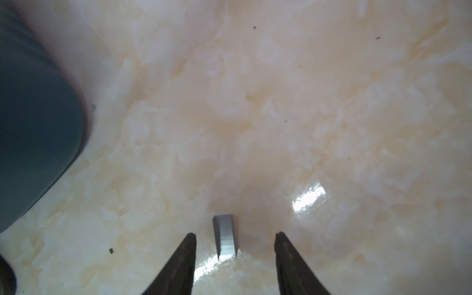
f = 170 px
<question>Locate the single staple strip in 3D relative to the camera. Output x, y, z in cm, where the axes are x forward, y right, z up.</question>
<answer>11.5, -0.7, -5.6</answer>
